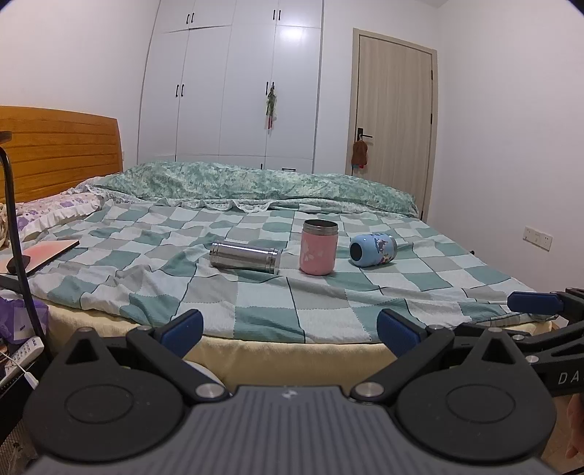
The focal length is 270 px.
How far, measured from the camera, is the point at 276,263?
576 mm

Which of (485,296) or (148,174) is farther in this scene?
(148,174)

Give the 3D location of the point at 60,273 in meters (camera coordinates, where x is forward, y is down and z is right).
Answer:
(0.452, 0.066, -0.520)

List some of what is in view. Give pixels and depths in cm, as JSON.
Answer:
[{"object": "bed", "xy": [256, 314], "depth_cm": 41.6}]

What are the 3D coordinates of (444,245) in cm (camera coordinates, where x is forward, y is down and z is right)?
(82.8, 0.6, 52.1)

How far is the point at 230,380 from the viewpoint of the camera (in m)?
0.34

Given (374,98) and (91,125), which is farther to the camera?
(374,98)

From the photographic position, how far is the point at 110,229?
2.594 ft

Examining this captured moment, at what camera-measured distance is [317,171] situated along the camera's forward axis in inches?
93.65

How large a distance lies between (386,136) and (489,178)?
3.396 feet

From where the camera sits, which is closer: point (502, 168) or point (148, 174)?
point (148, 174)

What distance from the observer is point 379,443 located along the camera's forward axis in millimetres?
43

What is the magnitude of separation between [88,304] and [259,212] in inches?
34.06

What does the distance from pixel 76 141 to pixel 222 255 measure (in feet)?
5.16

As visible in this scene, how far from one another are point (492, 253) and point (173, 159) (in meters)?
2.79

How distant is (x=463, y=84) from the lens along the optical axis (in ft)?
5.80

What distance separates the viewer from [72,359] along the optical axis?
63 mm

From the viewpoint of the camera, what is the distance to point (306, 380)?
350 millimetres
